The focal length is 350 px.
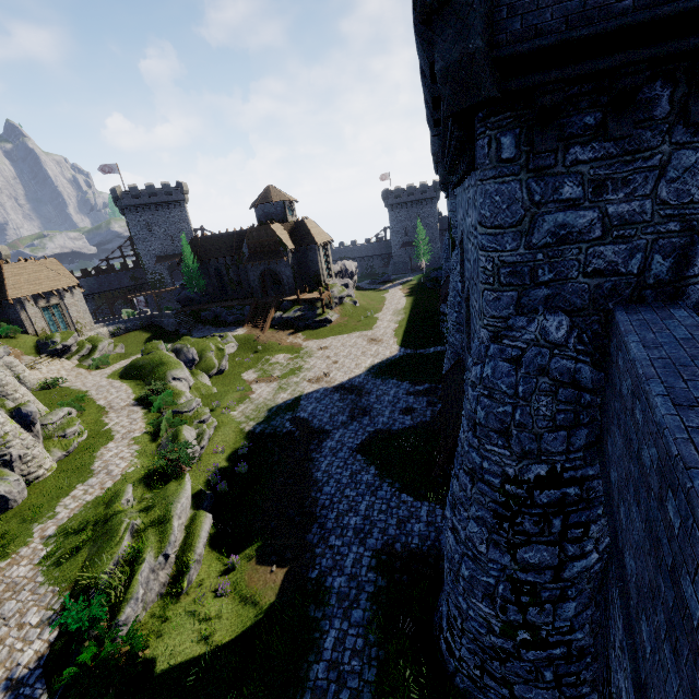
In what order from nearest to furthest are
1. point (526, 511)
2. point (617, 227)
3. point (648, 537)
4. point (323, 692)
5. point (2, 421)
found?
point (648, 537), point (617, 227), point (526, 511), point (323, 692), point (2, 421)

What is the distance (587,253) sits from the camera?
600 cm

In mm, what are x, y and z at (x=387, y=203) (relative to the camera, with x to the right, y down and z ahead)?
(7722, -29881, 71625)

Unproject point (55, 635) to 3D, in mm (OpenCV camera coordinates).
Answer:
(-9080, 8810, 10781)

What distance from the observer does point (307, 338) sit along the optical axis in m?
40.6

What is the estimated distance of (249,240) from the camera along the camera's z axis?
44875 millimetres

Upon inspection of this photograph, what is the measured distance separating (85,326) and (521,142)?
1889 inches

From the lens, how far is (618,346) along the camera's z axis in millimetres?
5383

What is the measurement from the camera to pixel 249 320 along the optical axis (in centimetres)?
4284

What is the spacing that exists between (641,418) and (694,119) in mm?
4462

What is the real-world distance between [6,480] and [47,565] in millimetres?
5989

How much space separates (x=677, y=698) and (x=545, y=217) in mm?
5937

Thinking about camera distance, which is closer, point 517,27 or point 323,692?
point 517,27

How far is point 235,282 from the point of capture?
1997 inches

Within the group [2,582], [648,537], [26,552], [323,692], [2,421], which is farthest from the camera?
[2,421]

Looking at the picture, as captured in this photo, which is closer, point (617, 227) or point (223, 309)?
point (617, 227)

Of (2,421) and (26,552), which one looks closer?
(26,552)

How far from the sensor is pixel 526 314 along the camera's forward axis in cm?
652

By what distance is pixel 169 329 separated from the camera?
146 feet

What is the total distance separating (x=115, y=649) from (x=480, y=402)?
12505 mm

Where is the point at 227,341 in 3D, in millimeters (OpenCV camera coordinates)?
(-13284, -894, 38125)

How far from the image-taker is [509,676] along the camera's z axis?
8.46 metres

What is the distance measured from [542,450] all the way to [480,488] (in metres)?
1.71
